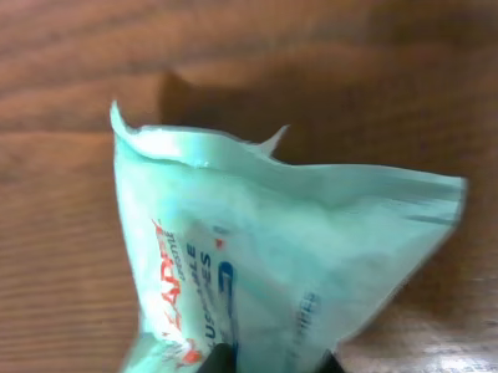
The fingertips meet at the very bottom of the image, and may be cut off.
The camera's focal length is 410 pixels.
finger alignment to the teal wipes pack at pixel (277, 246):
Right: 0.4 cm, up: 2.0 cm
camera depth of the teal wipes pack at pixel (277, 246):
10.7 cm
